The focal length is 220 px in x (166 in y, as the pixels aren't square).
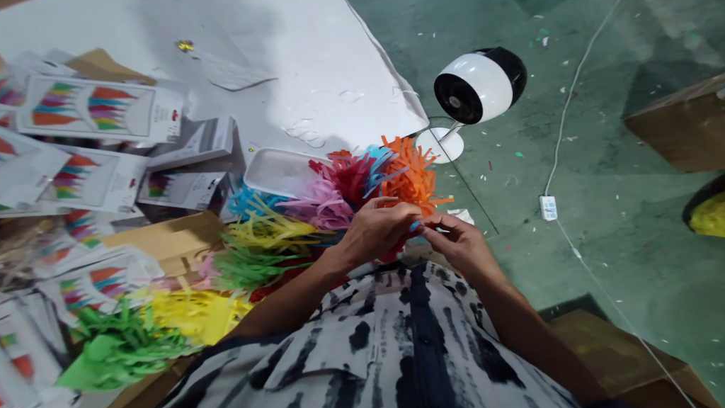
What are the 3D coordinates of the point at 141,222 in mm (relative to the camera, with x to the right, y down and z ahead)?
(-465, 51, 503)

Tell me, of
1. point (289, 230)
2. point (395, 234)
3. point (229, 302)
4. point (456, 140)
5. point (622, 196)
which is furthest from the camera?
point (622, 196)

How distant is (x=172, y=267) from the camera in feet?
1.836

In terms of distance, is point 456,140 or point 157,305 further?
point 456,140

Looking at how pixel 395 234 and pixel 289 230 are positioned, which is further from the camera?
pixel 289 230

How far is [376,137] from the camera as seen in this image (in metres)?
0.527

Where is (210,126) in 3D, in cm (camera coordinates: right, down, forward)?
(-34.7, -23.6, 51.4)

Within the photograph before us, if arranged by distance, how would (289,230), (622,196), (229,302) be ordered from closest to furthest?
(289,230) < (229,302) < (622,196)

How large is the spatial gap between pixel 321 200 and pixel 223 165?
0.827 feet

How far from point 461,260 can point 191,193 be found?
1.809ft

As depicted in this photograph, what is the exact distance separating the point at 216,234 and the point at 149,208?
0.176 metres

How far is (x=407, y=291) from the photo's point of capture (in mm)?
394

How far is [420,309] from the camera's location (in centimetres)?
33.0

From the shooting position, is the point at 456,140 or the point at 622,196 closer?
the point at 456,140

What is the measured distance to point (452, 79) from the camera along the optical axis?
23.14 inches

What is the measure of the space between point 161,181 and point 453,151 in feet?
4.197

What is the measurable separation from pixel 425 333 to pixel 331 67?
0.713m

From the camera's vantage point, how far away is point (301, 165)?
51.8 centimetres

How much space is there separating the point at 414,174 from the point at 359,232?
26.7 cm

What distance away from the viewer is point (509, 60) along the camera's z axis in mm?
530

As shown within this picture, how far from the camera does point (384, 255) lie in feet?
1.029

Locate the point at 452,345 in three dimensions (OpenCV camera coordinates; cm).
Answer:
(10.3, 21.1, 26.3)

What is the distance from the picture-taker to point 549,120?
1291 mm
